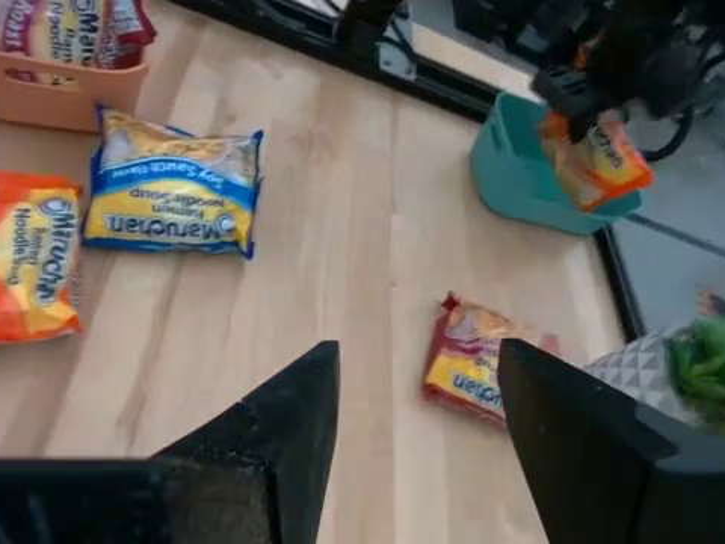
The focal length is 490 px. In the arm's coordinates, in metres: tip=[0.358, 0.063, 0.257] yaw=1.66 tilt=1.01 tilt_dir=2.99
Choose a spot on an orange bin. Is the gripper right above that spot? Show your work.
Orange bin: pixel (14, 100)
Spot straight below the gripper: (241, 521)
Gap right in the picture ≈ -0.219 m
Gap up in the picture ≈ 0.268 m
Picture right, in the arm's axes = (cos(yaw), sin(yaw)) = (cos(1.66), sin(1.66)) = (-0.089, 0.996)
Picture up, in the arm's axes = (-sin(yaw), cos(yaw)) = (-0.996, -0.089)
Move = gap right × picture right + gap up × picture up = -0.219 × (-0.089, 0.996) + 0.268 × (-0.996, -0.089) = (-0.247, -0.242) m
Target = tip + move = (0.358, 0.063) + (-0.247, -0.242) = (0.111, -0.179) m
Distance to move = √((-0.247)² + (-0.242)²) = 0.346 m
Lined up (within 0.02 m)? 0.346 ≥ 0.02, so no
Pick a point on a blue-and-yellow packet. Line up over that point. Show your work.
Blue-and-yellow packet: pixel (175, 179)
Spot straight below the gripper: (241, 521)
Gap right in the picture ≈ -0.092 m
Gap up in the picture ≈ 0.225 m
Picture right, in the arm's axes = (cos(yaw), sin(yaw)) = (cos(1.66), sin(1.66)) = (-0.089, 0.996)
Picture up, in the arm's axes = (-sin(yaw), cos(yaw)) = (-0.996, -0.089)
Move = gap right × picture right + gap up × picture up = -0.092 × (-0.089, 0.996) + 0.225 × (-0.996, -0.089) = (-0.216, -0.112) m
Target = tip + move = (0.358, 0.063) + (-0.216, -0.112) = (0.142, -0.049) m
Distance to move = √((-0.216)² + (-0.112)²) = 0.243 m
Lined up to begin with (within 0.02 m)? 0.243 ≥ 0.02, so no
